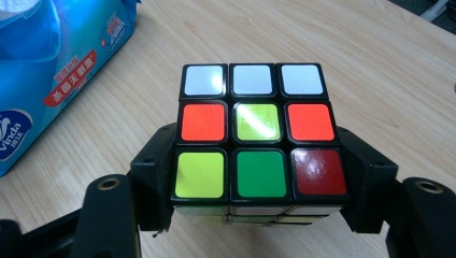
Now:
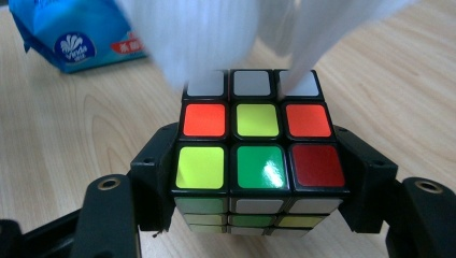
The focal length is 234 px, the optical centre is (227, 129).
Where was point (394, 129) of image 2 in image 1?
hidden
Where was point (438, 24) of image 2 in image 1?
[334, 16]
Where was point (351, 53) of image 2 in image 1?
[253, 48]
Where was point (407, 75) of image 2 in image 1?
hidden
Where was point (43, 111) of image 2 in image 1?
out of view
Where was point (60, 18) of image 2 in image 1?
out of view
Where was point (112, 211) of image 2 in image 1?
on the gripper
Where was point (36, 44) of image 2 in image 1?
out of view
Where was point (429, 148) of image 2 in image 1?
hidden
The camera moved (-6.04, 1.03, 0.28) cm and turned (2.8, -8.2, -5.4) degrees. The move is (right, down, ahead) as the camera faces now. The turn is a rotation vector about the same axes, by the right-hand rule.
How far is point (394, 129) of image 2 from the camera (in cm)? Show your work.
Match in image 1: hidden, so can't triangulate
Depth ≈ 19.7 cm
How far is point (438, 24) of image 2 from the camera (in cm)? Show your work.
Match in image 1: (334, 16)
Lens distortion: small
With the camera's turn undone = (334, 16) rotated by (-2.8, 8.2, 5.4) degrees = (385, 34)
Disparity in x = 385 - 438 = -53 px
Pixels from centre = 385 - 227 = 158 px
Depth = (focal length * move right - pixels from centre * move ahead) / disparity = (234 * (-6.04) - 158 * 0.28) / (-53) = (-1413.36 - 44.24) / (-53) = -1457.6 / (-53) = 27.5 cm
